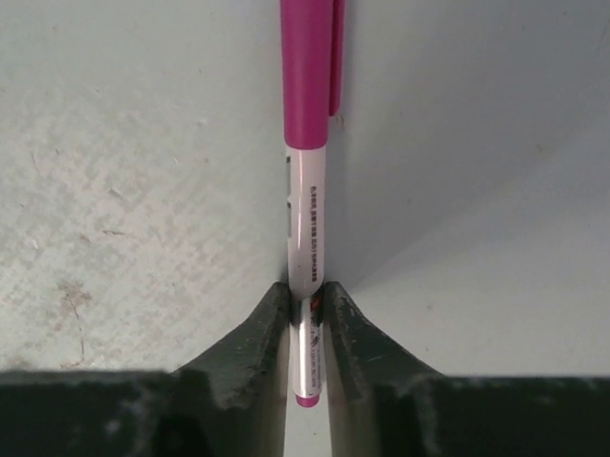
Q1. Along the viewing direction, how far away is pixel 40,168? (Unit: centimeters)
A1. About 12.6 cm

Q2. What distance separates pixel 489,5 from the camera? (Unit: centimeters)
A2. About 10.7 cm

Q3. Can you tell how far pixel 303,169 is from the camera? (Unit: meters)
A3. About 0.121 m

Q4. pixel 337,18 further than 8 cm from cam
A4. Yes

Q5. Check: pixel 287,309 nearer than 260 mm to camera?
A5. Yes

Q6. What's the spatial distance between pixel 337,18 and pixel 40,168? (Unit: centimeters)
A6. About 8.7 cm

